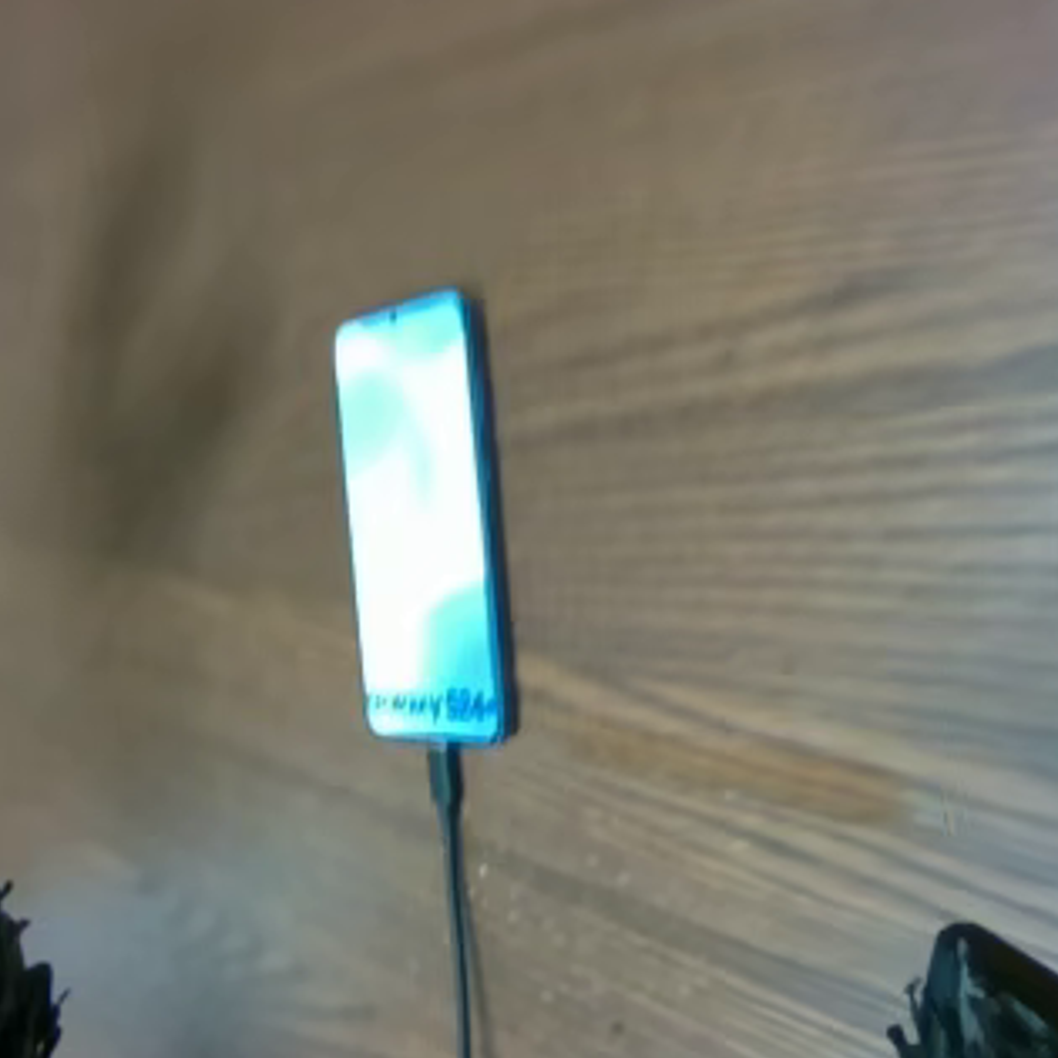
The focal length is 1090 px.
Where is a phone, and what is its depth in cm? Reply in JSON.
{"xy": [418, 458], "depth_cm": 39.3}
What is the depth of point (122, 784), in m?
0.59
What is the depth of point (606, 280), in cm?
34.1
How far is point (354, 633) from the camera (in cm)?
44.0
